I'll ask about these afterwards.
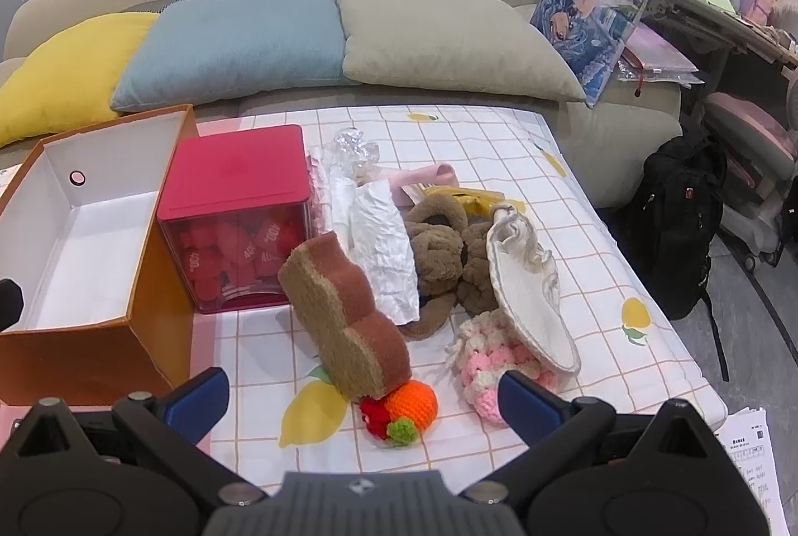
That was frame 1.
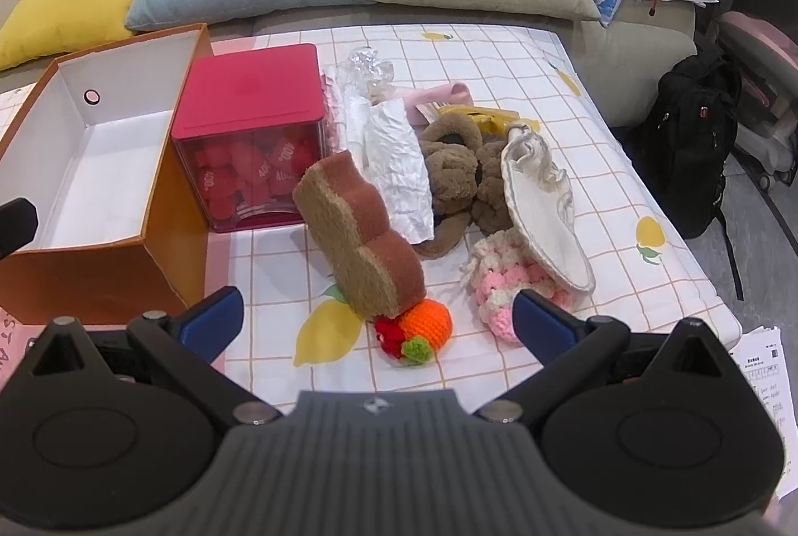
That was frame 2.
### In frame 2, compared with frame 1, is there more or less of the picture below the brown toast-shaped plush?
more

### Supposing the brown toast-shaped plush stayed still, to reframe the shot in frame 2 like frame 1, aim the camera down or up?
up

